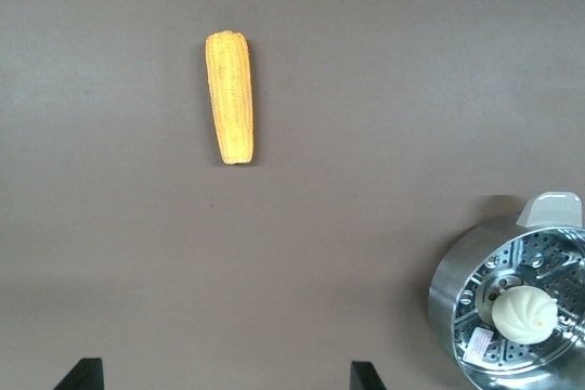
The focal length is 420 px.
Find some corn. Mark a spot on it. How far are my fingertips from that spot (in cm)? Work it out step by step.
Where the fingertips would meet: pixel (230, 371), depth ≈ 16.4 cm
Corn: pixel (225, 48), depth ≈ 48.1 cm
Forward = object depth - fingertip depth = 48.1 - 16.4 = 31.7 cm
Right of the fingertips ≈ -2.7 cm
Down from the fingertips ≈ -25.5 cm
Straight-line distance = √(forward² + right² + down²) = √(31.7² + (-2.7)² + (-25.5)²) = 40.8 cm
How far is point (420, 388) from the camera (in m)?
0.625
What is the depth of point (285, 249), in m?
0.578
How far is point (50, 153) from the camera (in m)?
0.548
